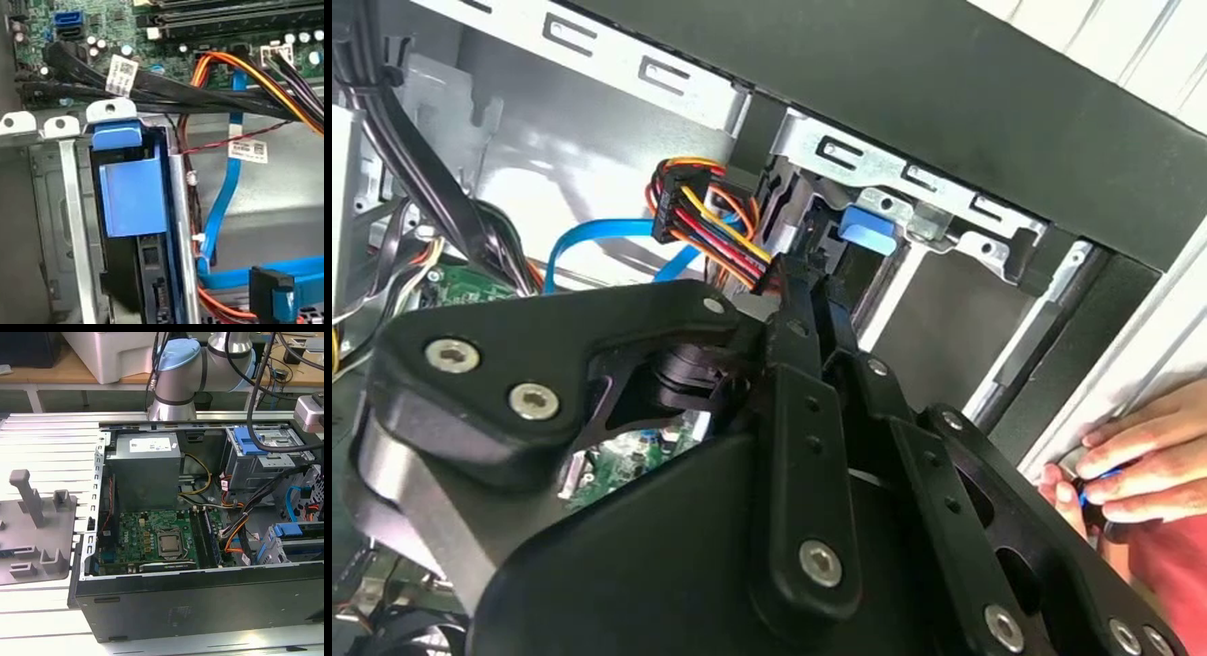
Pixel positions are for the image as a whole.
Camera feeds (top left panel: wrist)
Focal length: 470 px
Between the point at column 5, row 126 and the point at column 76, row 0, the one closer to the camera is the point at column 5, row 126.
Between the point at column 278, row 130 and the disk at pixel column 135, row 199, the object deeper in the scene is the point at column 278, row 130.
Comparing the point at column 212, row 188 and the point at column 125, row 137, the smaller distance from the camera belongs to the point at column 125, row 137.
